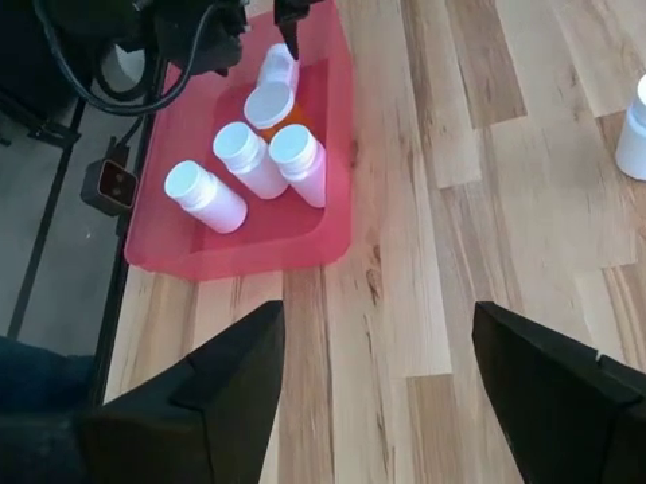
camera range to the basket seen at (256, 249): 33 cm.
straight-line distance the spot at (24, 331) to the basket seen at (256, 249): 191 cm.
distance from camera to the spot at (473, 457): 27 cm.
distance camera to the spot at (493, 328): 9 cm.
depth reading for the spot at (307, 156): 34 cm.
